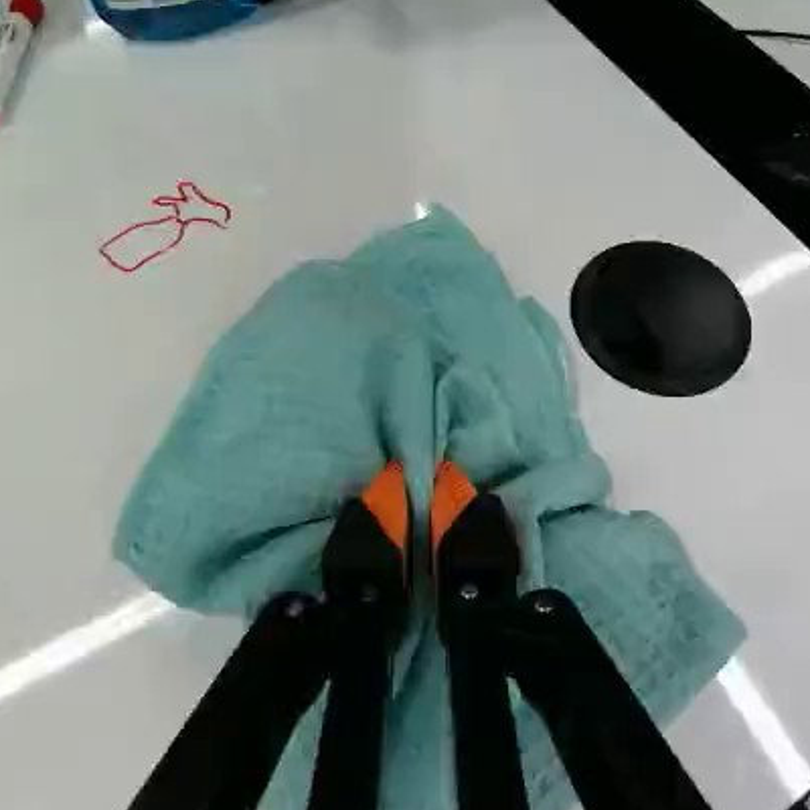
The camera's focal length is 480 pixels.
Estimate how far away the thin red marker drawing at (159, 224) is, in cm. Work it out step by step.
True size ≈ 6.7 cm
Opposite edges: (102, 252), (214, 199)
Size in the image = √((214 - 102)² + (252 - 199)²) = 124 px
Depth = focal length × true size / size in the image = 480 × 6.7 / 124 = 25.9 cm
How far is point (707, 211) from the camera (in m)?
0.271
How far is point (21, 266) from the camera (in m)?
0.260
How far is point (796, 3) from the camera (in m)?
0.329
